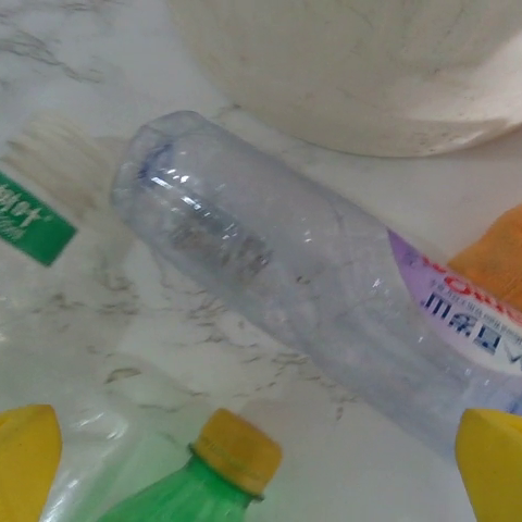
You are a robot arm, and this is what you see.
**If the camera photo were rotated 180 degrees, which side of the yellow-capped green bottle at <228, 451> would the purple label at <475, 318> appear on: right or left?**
left

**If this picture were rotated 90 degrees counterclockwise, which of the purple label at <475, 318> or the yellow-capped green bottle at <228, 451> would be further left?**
the purple label

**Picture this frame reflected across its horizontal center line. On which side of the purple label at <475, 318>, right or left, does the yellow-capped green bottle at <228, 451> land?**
left

